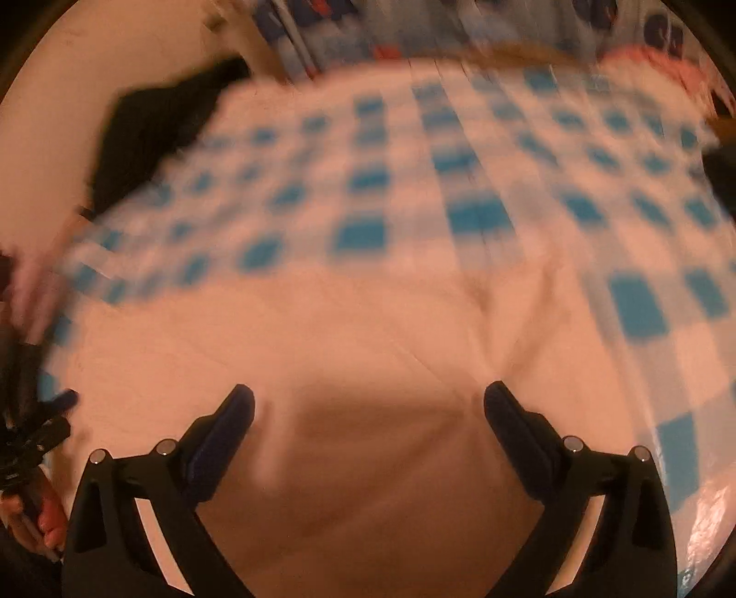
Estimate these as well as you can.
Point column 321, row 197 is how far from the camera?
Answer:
33.0 centimeters
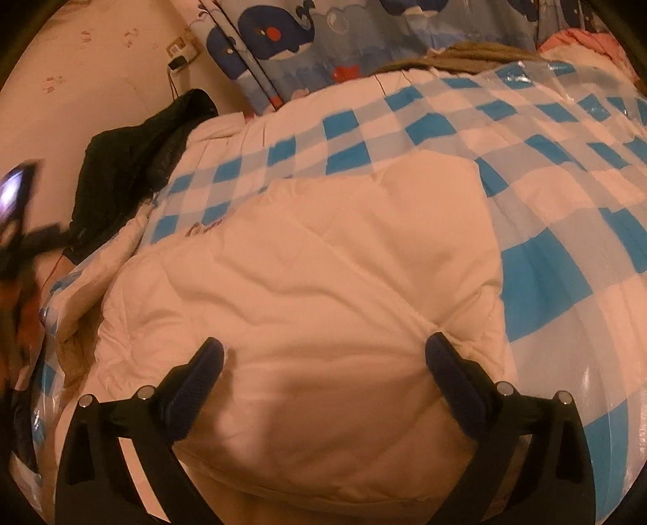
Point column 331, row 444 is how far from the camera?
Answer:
9.0 centimeters
